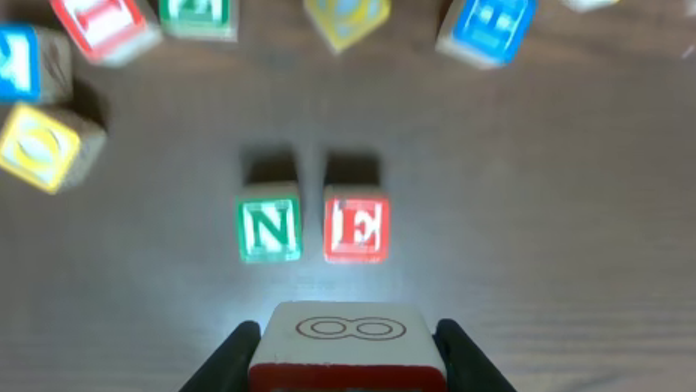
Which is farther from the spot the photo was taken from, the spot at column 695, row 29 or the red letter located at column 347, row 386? spot at column 695, row 29
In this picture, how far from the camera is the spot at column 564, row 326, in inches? 11.2
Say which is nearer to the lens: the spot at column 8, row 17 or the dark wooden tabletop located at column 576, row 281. spot at column 8, row 17
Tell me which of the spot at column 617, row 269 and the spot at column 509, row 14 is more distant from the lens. spot at column 617, row 269
